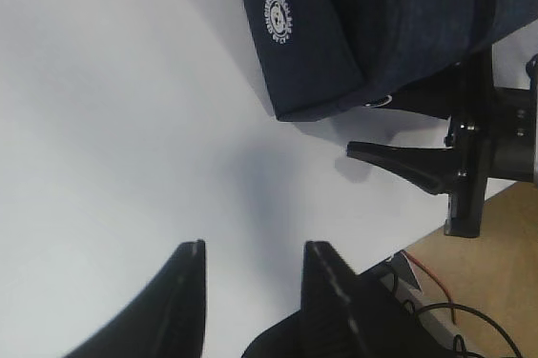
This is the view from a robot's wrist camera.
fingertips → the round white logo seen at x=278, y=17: 0.24 metres
